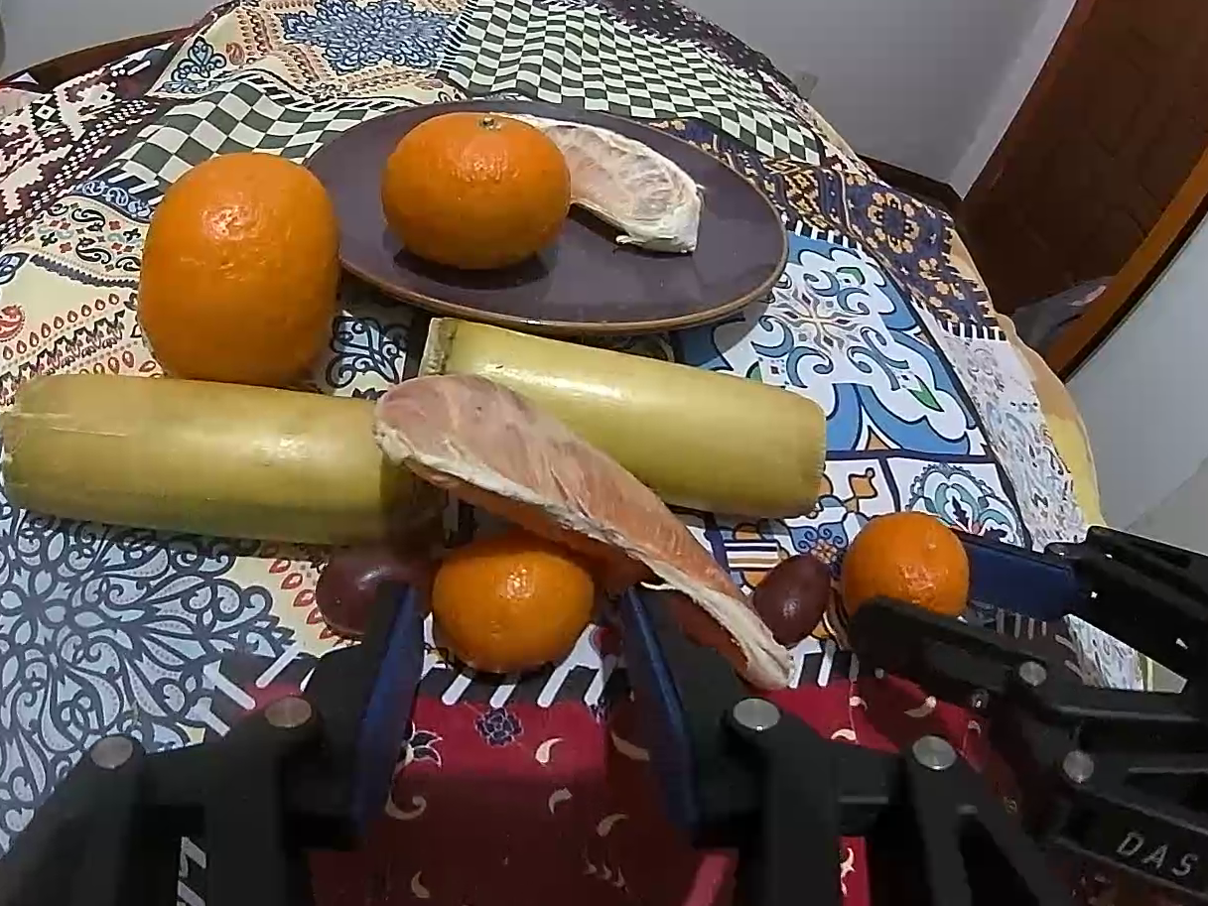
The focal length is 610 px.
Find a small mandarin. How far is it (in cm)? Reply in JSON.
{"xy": [514, 598], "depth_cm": 11.6}
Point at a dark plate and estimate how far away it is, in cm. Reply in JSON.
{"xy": [623, 291], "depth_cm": 20.6}
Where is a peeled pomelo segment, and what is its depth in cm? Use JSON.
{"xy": [638, 187], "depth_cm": 22.6}
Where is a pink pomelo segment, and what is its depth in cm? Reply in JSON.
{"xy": [574, 499], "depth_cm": 11.3}
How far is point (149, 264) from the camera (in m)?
0.12
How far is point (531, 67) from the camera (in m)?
0.34
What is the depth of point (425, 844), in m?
0.10
